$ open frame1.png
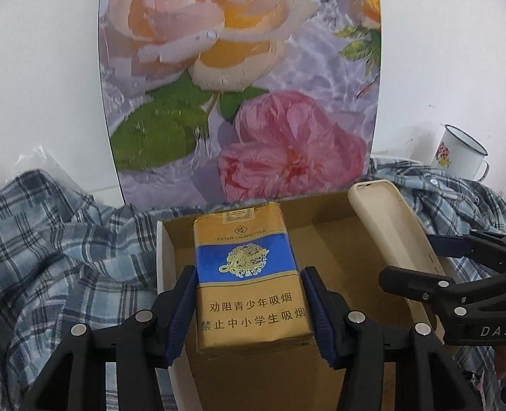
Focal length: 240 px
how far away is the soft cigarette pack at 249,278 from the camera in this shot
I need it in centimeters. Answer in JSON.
{"estimate_cm": 10.8}
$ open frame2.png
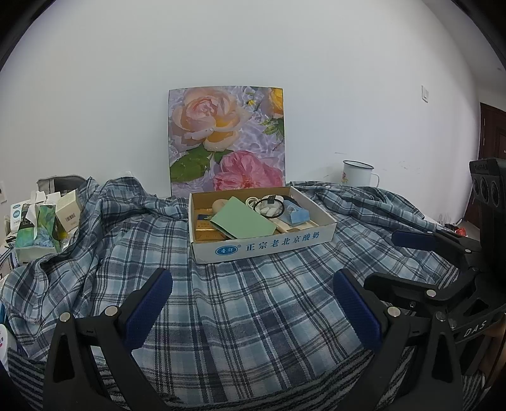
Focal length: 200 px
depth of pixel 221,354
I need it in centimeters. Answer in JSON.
{"estimate_cm": 14.5}
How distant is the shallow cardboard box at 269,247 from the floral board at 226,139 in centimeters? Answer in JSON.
{"estimate_cm": 29.3}
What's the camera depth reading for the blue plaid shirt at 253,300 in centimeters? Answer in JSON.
{"estimate_cm": 21.4}
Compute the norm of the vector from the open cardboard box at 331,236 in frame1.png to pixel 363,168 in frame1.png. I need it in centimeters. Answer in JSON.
{"estimate_cm": 11.0}
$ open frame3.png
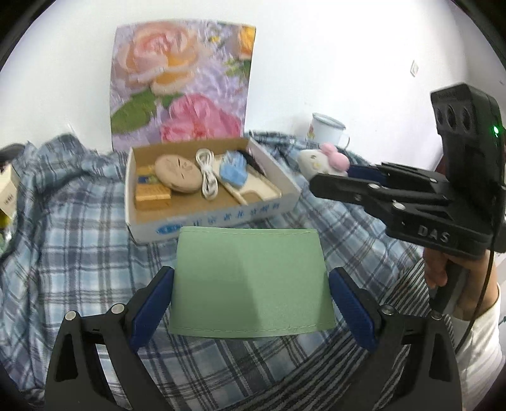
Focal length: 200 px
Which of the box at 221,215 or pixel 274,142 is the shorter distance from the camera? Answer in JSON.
{"estimate": "box at 221,215"}
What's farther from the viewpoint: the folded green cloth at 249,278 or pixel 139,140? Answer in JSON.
{"estimate": "pixel 139,140"}
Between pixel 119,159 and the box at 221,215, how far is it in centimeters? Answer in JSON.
{"estimate_cm": 23.3}
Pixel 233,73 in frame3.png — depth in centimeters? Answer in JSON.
{"estimate_cm": 32.8}
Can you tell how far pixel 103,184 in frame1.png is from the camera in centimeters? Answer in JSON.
{"estimate_cm": 25.9}
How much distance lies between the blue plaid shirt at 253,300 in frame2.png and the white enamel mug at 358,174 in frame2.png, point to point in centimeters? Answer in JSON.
{"estimate_cm": 48.4}
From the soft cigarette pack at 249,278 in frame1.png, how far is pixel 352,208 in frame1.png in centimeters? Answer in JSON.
{"estimate_cm": 16.5}
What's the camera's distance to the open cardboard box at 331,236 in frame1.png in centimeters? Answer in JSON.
{"estimate_cm": 22.0}
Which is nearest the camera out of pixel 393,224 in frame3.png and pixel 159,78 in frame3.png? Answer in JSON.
{"estimate": "pixel 393,224 in frame3.png"}
